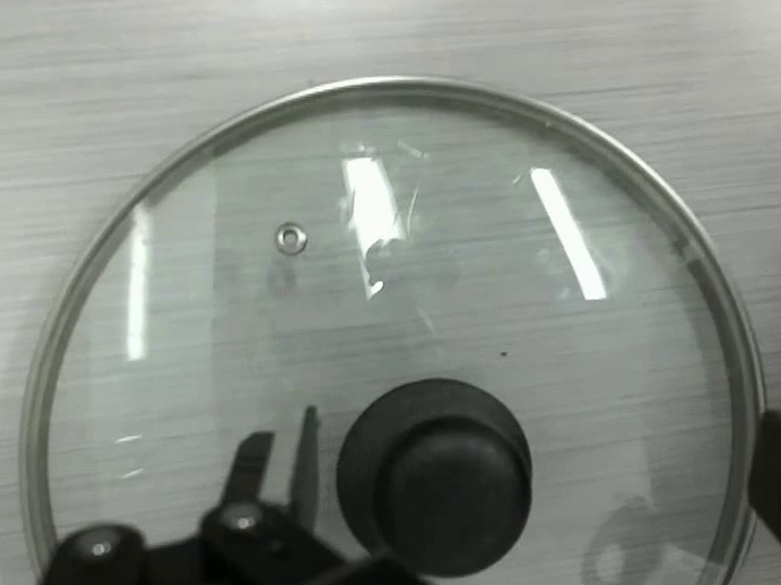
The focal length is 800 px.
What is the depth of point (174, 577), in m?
0.110
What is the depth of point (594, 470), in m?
0.285
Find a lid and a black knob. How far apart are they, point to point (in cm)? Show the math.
Lid: at (403, 254), depth ≈ 26.7 cm
Black knob: at (436, 450), depth ≈ 20.9 cm
Difference in the image plane ≈ 5.9 cm
Depth difference = 26.7 - 20.9 = 5.8 cm
Total distance = √(difference in the image plane² + depth difference²) = √(5.9² + 5.8²) = 8.3 cm
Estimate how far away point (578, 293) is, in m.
0.276
